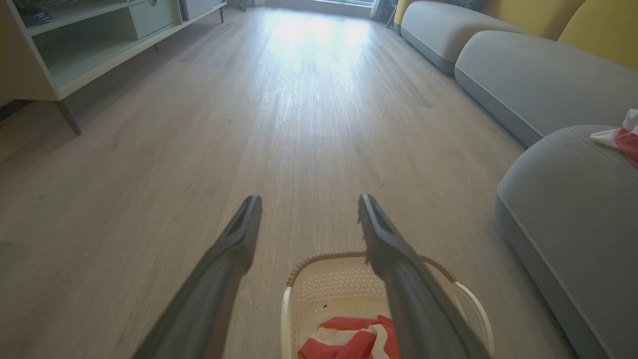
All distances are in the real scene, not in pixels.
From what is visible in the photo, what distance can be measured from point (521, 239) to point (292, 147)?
0.730 meters

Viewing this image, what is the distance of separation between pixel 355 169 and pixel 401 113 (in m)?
0.536

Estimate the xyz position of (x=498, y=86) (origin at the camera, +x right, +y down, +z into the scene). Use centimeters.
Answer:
(90.6, -42.4, 117.9)

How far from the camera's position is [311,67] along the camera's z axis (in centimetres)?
158.9

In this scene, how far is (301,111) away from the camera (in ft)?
3.703

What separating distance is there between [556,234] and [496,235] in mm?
214

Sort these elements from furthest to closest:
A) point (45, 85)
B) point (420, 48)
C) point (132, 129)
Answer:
point (420, 48), point (132, 129), point (45, 85)

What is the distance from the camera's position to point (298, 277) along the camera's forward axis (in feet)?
1.342

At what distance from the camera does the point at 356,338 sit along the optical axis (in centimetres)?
40.6

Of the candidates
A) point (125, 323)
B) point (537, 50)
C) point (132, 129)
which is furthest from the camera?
point (537, 50)

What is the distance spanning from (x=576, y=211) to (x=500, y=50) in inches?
43.53

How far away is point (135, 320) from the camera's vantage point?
462 millimetres

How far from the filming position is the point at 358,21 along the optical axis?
115.81 inches

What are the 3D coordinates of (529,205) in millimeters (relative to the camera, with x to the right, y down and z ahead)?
(495, 78, 547)

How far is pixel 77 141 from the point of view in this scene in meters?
0.839

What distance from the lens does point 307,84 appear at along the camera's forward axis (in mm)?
1373

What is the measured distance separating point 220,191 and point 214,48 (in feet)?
4.620

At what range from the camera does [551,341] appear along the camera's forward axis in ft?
1.587

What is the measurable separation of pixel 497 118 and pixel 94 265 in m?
1.654

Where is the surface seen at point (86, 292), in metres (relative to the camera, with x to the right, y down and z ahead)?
(-0.483, 0.255, 0.489)

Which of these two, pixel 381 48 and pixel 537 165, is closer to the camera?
pixel 537 165

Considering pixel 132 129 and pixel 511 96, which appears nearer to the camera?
pixel 132 129

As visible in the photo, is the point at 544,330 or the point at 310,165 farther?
the point at 310,165
